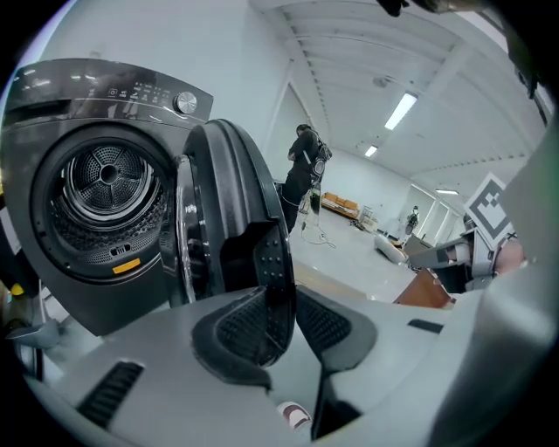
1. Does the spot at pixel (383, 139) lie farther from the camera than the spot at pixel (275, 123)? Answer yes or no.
Yes.
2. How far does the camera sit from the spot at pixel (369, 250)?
2.73 meters.
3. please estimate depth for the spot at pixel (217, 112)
0.93 meters.
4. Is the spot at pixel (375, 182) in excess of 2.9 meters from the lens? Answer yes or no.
Yes.
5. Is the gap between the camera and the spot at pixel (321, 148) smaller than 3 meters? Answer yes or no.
Yes.
